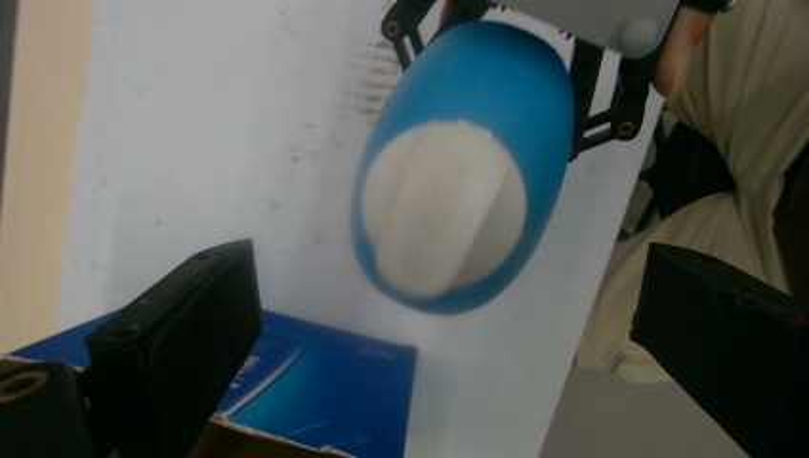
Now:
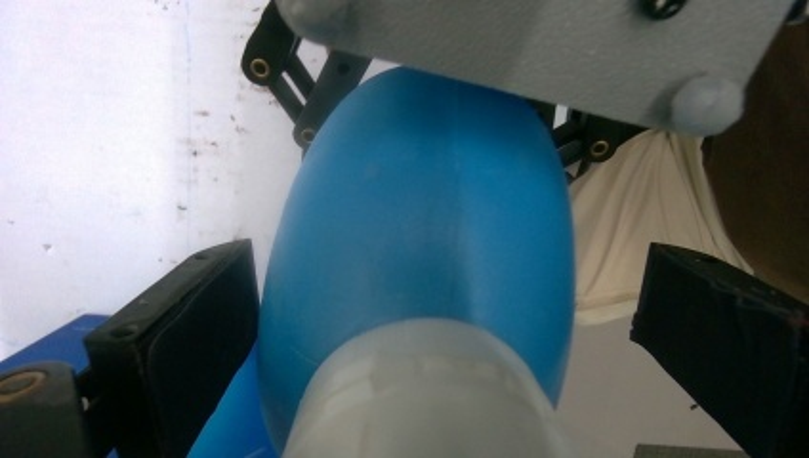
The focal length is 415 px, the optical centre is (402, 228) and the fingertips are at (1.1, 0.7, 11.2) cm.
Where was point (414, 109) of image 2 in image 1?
[529, 87]
